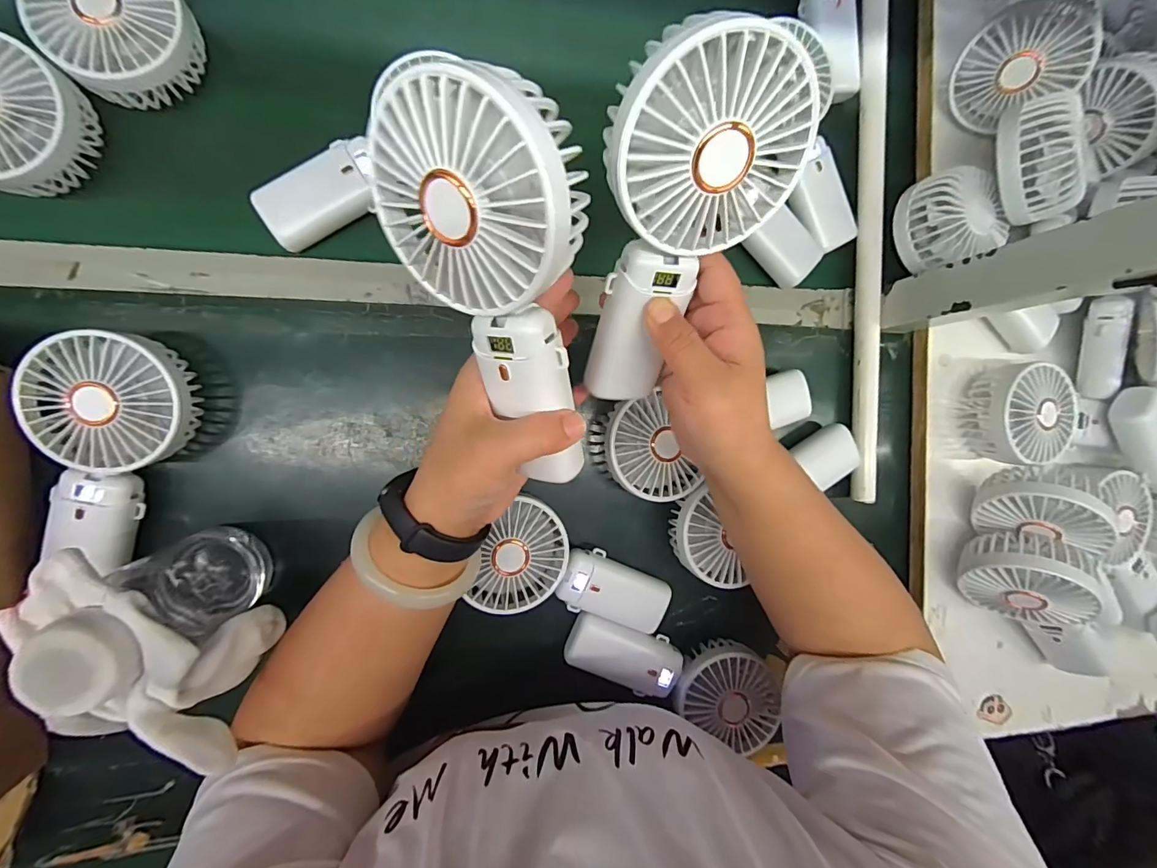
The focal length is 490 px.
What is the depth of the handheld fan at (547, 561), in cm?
38.7
